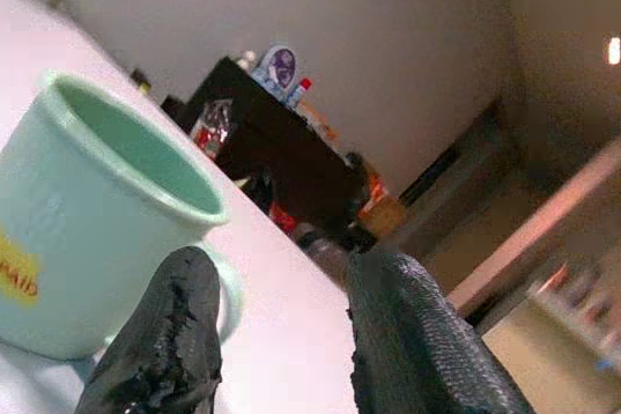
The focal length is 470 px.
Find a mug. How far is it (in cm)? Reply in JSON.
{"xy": [79, 226], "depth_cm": 14.2}
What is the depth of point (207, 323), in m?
0.08
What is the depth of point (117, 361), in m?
0.07
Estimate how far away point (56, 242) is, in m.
0.14
